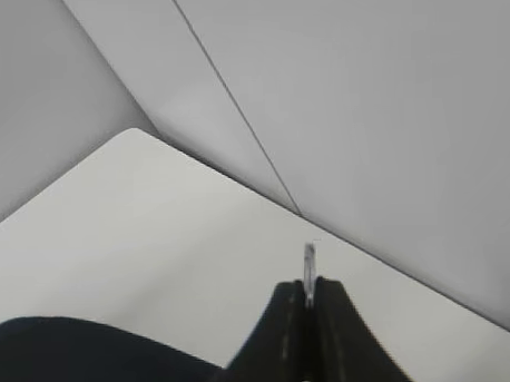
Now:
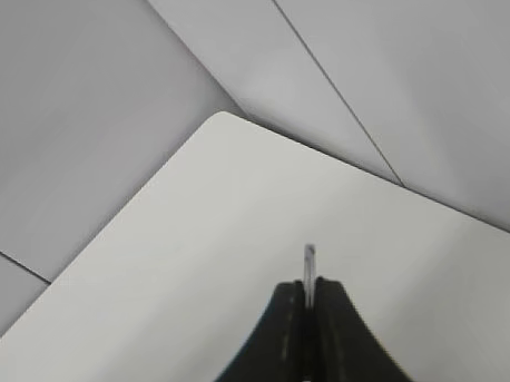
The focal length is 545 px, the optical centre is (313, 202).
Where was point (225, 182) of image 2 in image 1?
[125, 197]
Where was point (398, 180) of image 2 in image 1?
[296, 210]
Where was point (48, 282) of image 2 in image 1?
out of view
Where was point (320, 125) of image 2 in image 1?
[227, 146]
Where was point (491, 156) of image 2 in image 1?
[375, 182]
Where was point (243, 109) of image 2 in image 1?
[157, 128]
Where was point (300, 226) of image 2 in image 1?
[192, 247]
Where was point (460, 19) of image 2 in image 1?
[341, 30]
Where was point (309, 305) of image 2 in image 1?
on the gripper
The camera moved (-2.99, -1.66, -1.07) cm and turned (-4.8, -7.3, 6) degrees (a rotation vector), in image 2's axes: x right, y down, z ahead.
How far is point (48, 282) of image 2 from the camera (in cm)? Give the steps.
Match in image 1: out of view, so can't triangulate
Estimated depth ~ 77.7 cm
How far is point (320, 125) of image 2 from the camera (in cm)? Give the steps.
Match in image 1: (227, 146)
Lens distortion: small
With the camera's turn undone = (227, 146) rotated by (4.8, 7.3, -6) degrees = (289, 106)
Shift in x = 289 - 320 = -31 px
Pixels from centre = 289 - 313 = -24 px
Depth = (focal length * move right - pixels from centre * move ahead) / shift = (545 * (-2.99) - (-24) * (-1.07)) / (-31) = (-1629.55 - 25.68) / (-31) = -1655.23 / (-31) = 53.4 cm
